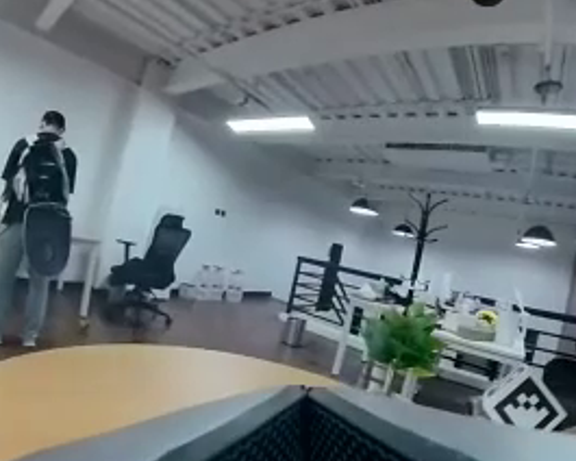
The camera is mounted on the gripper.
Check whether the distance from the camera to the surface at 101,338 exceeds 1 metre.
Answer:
Yes.
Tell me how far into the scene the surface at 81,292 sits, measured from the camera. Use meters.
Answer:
About 3.49 metres from the camera.
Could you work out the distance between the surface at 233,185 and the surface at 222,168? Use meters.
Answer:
My estimate is 0.35 metres.
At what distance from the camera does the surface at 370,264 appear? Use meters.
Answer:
Roughly 4.85 metres from the viewpoint.
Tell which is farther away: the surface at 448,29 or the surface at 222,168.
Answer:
The surface at 222,168 lies farther out.
